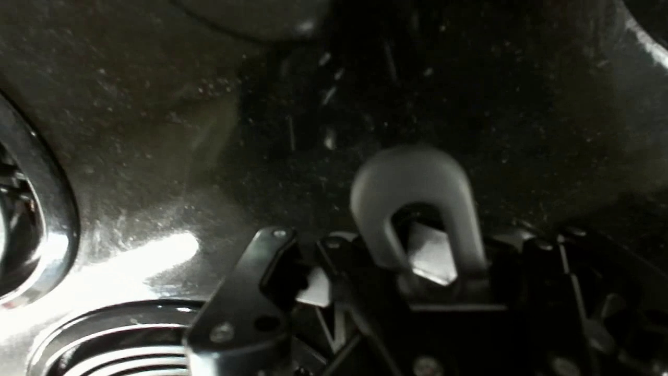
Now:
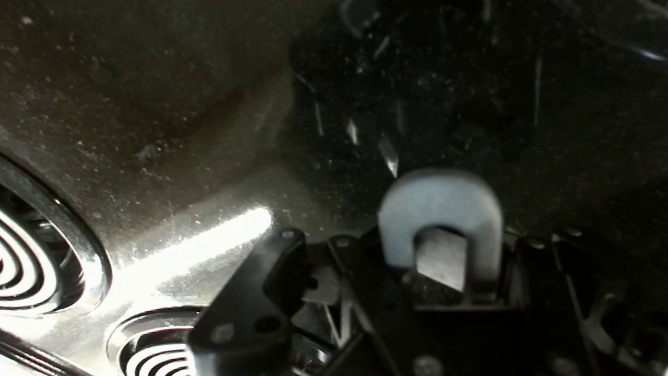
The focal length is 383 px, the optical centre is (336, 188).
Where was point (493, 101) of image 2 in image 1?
[553, 77]
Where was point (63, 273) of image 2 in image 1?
[14, 246]
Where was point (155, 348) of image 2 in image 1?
[106, 356]
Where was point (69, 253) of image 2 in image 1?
[32, 218]
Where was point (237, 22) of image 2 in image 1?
out of view
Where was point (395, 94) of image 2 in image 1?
[470, 58]
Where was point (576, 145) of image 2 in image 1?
[609, 129]
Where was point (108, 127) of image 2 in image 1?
[147, 57]
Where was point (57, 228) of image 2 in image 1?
[30, 182]
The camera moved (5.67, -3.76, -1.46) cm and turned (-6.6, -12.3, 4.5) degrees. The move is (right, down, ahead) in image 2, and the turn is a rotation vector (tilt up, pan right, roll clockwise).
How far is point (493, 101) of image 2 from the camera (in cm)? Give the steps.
In image 1: (553, 77)
Lens distortion: small
Without the rotation = (553, 77) rotated by (6.6, 12.3, -4.5) degrees = (680, -21)
Shift in x = 680 - 493 = 187 px
Pixels from centre = 680 - 336 = 344 px
Depth = (focal length * move right - pixels from centre * move ahead) / shift = (383 * 5.67 - 344 * (-1.46)) / 187 = (2171.61 - (-502.24)) / 187 = 2673.85 / 187 = 14.3 cm
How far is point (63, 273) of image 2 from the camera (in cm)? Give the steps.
In image 1: (14, 246)
Lens distortion: small
Without the rotation = (14, 246) rotated by (6.6, 12.3, -4.5) degrees = (140, 215)
Shift in x = 140 - 63 = 77 px
Pixels from centre = 140 - 336 = -196 px
Depth = (focal length * move right - pixels from centre * move ahead) / shift = (383 * 5.67 - (-196) * (-1.46)) / 77 = (2171.61 - 286.16) / 77 = 1885.45 / 77 = 24.5 cm
